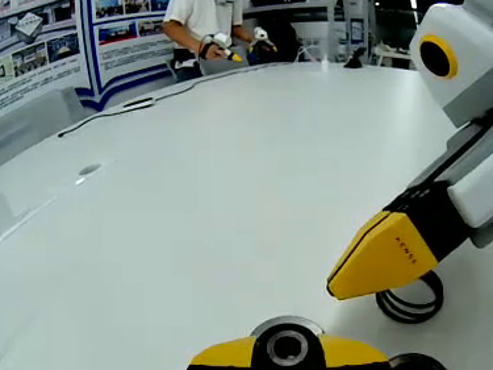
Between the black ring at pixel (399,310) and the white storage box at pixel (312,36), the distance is 109 inches.
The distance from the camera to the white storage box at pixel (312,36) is 91 inches.
